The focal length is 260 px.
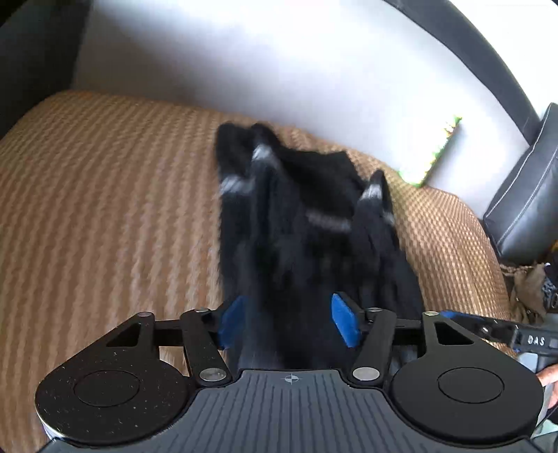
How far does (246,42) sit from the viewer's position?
1.286 ft

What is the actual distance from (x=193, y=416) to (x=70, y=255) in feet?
0.848

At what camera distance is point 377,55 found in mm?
424

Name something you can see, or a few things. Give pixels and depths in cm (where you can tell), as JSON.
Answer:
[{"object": "woven mat", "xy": [104, 194], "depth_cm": 25.3}, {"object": "black garment", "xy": [307, 223]}]

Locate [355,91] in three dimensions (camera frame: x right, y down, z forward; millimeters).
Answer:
(152, -313, 489)

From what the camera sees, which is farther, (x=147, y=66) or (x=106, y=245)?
(x=147, y=66)

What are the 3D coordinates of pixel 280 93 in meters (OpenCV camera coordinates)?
(-0.011, -0.295, 0.484)

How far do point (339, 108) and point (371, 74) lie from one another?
0.358 ft

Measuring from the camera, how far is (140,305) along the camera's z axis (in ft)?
0.696

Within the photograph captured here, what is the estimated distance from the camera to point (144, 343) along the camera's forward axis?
0.068 metres

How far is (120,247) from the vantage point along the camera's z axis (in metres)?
0.233

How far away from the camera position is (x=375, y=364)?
0.062 meters

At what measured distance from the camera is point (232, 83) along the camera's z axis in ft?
1.481

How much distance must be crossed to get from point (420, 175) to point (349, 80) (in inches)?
10.72

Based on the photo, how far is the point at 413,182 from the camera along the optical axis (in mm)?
560

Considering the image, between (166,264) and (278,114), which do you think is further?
(278,114)

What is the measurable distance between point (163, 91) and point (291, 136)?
28.7 cm

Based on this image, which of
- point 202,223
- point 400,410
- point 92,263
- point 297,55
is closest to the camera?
point 400,410
